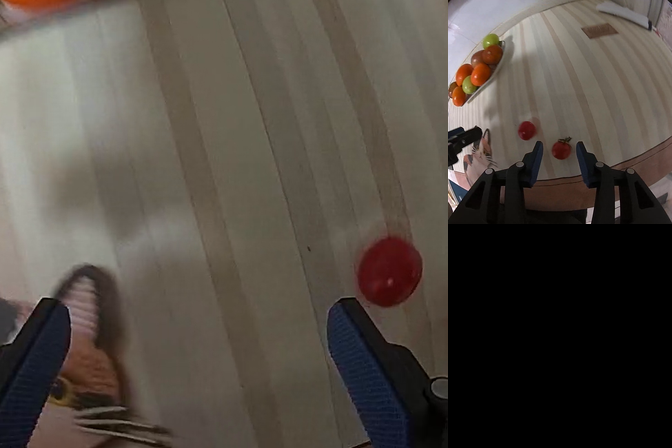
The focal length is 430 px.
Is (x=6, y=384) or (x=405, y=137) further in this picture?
(x=405, y=137)

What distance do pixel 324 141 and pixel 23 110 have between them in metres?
0.141

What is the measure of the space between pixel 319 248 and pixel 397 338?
0.203 feet

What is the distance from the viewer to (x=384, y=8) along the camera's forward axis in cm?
19.0

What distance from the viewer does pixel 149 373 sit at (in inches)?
7.12

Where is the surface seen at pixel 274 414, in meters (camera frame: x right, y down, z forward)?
(0.025, 0.091, 0.185)

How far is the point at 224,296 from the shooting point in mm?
183

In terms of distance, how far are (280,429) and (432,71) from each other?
0.637ft

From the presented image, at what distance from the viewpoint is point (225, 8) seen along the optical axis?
0.600 ft

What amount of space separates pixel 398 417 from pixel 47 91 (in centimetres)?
18.5

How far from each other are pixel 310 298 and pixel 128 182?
0.314ft

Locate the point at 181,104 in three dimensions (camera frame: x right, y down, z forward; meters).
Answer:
(-0.019, -0.053, 0.182)

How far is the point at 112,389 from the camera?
0.179 m

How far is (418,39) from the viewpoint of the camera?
191mm

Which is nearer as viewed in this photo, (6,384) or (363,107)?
(6,384)

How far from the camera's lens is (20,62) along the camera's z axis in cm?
17.5

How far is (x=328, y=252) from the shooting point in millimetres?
187

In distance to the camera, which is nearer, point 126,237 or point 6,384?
point 6,384

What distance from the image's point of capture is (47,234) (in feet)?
0.581

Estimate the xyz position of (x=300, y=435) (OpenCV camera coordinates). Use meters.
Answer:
(0.039, 0.104, 0.187)

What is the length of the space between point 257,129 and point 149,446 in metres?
0.157
